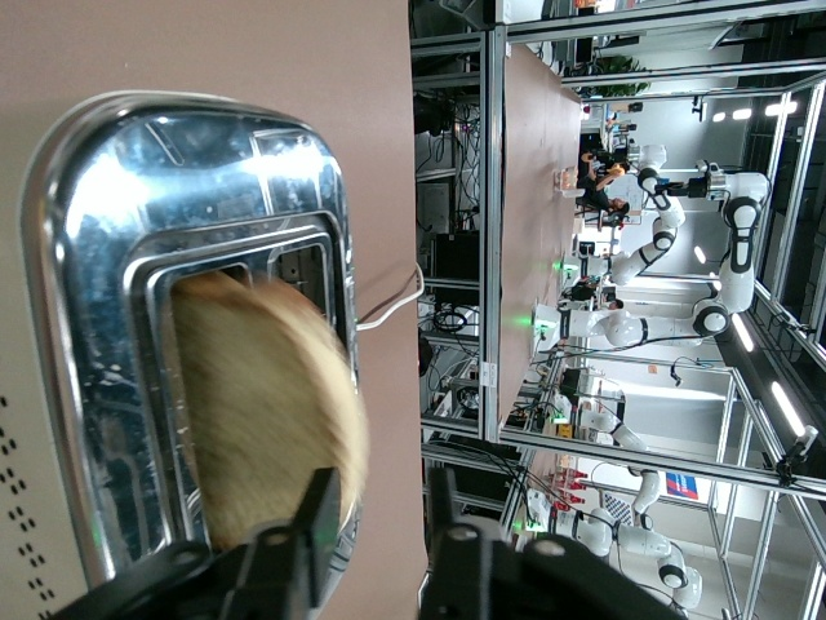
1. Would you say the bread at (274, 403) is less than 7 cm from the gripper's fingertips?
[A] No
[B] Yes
B
